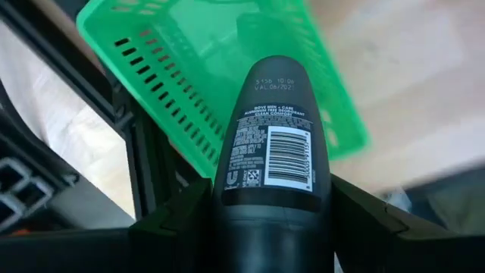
The camera defines the axes x right, y up, z forward. What's the position of the dark roll-on bottle relative to it in m?
Answer: (0.008, -0.017, 0.072)
Taking the camera as the origin, where is the label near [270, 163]? Express it as x, y, z in m along x right, y up, z forward.
Answer: (0.008, -0.008, 0.077)
